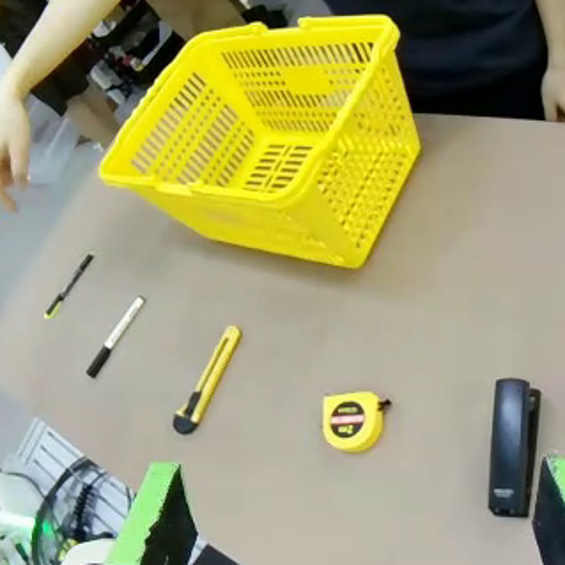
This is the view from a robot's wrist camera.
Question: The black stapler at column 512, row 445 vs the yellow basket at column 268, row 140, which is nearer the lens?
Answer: The black stapler

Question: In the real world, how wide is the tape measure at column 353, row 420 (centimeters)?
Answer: 6.1 cm

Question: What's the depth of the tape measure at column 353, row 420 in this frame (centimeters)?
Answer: 62.2 cm

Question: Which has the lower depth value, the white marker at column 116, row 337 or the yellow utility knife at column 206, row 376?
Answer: The yellow utility knife

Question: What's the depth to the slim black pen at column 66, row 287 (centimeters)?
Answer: 101.0 cm

